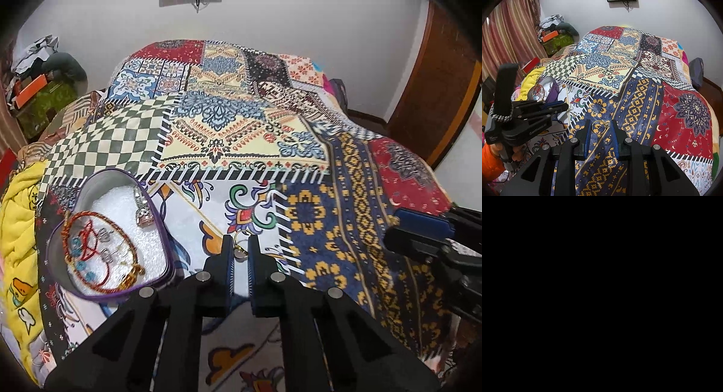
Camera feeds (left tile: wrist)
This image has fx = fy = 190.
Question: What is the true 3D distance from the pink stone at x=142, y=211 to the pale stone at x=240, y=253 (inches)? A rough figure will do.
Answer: 3

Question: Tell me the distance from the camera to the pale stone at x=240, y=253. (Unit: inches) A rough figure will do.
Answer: 5

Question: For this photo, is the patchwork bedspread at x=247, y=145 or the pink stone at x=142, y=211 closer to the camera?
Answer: pink stone

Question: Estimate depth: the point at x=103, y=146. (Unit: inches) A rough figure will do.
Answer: 6

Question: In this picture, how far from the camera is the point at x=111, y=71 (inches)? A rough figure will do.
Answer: 36

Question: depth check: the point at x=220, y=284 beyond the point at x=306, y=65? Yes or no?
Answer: No

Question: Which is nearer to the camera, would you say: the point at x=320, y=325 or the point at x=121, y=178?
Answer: point at x=320, y=325

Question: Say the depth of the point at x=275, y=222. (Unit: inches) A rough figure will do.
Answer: 6

